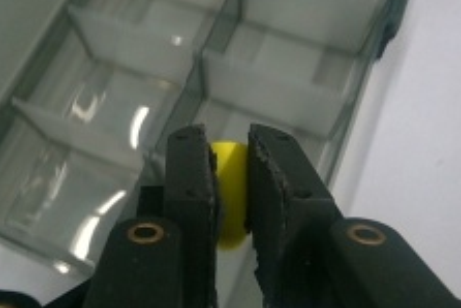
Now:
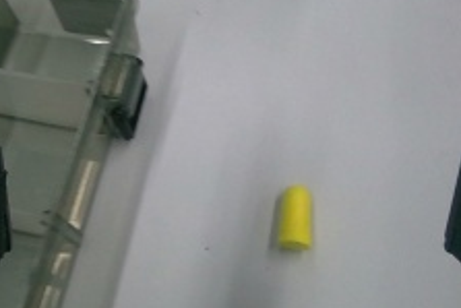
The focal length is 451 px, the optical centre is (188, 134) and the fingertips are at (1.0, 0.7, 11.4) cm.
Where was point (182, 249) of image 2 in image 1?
[417, 158]
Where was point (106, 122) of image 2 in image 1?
[380, 35]
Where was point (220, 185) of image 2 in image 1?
[453, 111]
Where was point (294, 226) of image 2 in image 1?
out of view
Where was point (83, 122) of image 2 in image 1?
[373, 30]
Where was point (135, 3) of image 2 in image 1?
out of view
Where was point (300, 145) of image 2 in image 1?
out of view
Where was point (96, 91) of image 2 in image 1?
[383, 5]
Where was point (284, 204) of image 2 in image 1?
out of view
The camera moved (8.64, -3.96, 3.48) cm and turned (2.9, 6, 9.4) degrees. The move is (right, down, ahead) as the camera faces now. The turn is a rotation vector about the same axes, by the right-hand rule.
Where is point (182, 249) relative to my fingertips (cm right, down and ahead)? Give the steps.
In image 1: (417, 158)
Lens distortion: small
With the camera's turn undone = (417, 158) rotated by (-2.9, -6, -9.4) degrees = (364, 147)
Parallax in x = 364 − 182 = 182 px
Pixels from centre = 364 − 188 = 176 px
Depth = (focal length × move right − pixels from centre × move ahead) ÷ parallax = (451 × 8.64 − 176 × 3.48) ÷ 182 = (3896.64 − 612.48) ÷ 182 = 3284.16 ÷ 182 = 18.0 cm
Right of the camera = (x − centre x) × depth ÷ focal length = (182 − 188) × 18.0 ÷ 451 = -0.2 cm
Down from the camera = (y − centre y) × depth ÷ focal length = (249 − 134) × 18.0 ÷ 451 = 4.6 cm
From the fingertips = (right, down, depth) − fingertips = (-0.2, 4.6, 18.0) − (1.0, 0.7, 11.4) = (-1.2, 3.9, 6.6) cm
Between the fingers? no
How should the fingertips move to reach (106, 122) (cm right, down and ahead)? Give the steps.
In image 1: (380, 35)
Lens distortion: small
With the camera's turn undone = (380, 35) rotated by (-2.9, -6, -9.4) degrees = (309, 37)
Parallax in x = 309 − 106 = 203 px
Pixels from centre = 309 − 188 = 121 px
Depth = (focal length × move right − pixels from centre × move ahead) ÷ parallax = (451 × 8.64 − 121 × 3.48) ÷ 203 = (3896.64 − 421.08) ÷ 203 = 3475.56 ÷ 203 = 17.1 cm
Right of the camera = (x − centre x) × depth ÷ focal length = (106 − 188) × 17.1 ÷ 451 = -3.1 cm
Down from the camera = (y − centre y) × depth ÷ focal length = (122 − 134) × 17.1 ÷ 451 = -0.5 cm
From the fingertips = (right, down, depth) − fingertips = (-3.1, -0.5, 17.1) − (1.0, 0.7, 11.4) = (-4.1, -1.2, 5.7) cm
Between the fingers? no
